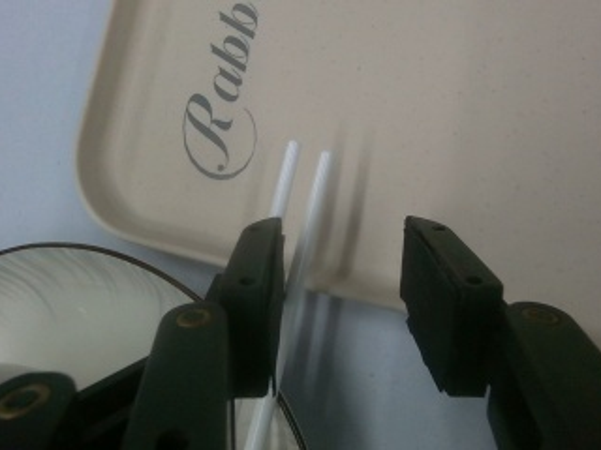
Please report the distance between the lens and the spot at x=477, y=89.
Somewhere near 134 millimeters.
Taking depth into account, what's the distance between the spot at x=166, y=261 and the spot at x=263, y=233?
Looks like 71 millimeters.
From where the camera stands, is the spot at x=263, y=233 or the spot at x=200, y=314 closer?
The closer one is the spot at x=200, y=314.
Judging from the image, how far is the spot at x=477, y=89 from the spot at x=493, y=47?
roughly 15 millimeters
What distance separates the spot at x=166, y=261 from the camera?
The spot at x=166, y=261 sits about 152 millimeters away.
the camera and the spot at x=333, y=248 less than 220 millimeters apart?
yes
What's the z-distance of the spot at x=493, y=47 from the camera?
The spot at x=493, y=47 sits about 134 millimeters away.
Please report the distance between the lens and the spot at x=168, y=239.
It's about 150 millimeters away.
